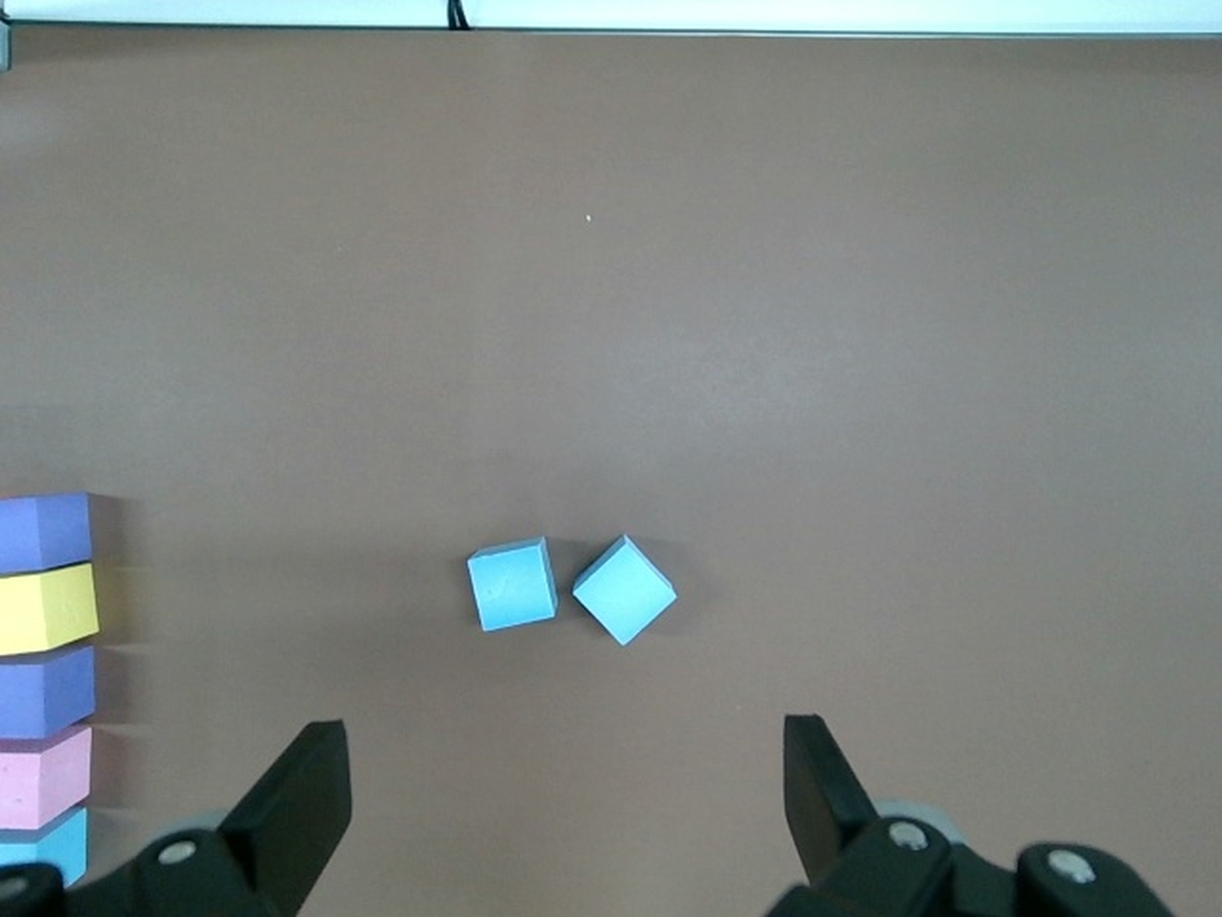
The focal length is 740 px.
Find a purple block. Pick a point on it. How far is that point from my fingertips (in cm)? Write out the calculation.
Where the fingertips would meet: pixel (567, 730), depth ≈ 16.4 cm
Purple block: pixel (44, 530), depth ≈ 59.6 cm
Ahead = object depth - fingertip depth = 59.6 - 16.4 = 43.2 cm
Right of the fingertips ≈ -45.5 cm
Down from the fingertips ≈ -0.4 cm
Distance = √(ahead² + right² + down²) = √(43.2² + (-45.5)² + (-0.4)²) = 62.7 cm
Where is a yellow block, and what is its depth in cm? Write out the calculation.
Position in the image: (48, 610)
Edges: (41, 573), (51, 649)
Size in pixels = √((51 - 41)² + (649 - 573)²) = 77 px
Actual size ≈ 6.4 cm
Distance = focal length · actual size / size in pixels = 740 · 6.4 / 77 = 61.5 cm
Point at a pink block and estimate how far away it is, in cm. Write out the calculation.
Position in the image: (44, 772)
Edges: (45, 740), (45, 822)
Size in pixels = 822 - 740 = 82 px
Actual size ≈ 6.7 cm
Distance = focal length · actual size / size in pixels = 740 · 6.7 / 82 = 60.5 cm
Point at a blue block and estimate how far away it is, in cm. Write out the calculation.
Position in the image: (621, 591)
Edges: (598, 562), (651, 620)
Size in pixels = √((651 - 598)² + (620 - 562)²) = 79 px
Actual size ≈ 6.4 cm
Distance = focal length · actual size / size in pixels = 740 · 6.4 / 79 = 59.9 cm
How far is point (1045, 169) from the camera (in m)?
0.639
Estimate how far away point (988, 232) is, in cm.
64.1
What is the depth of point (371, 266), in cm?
64.4
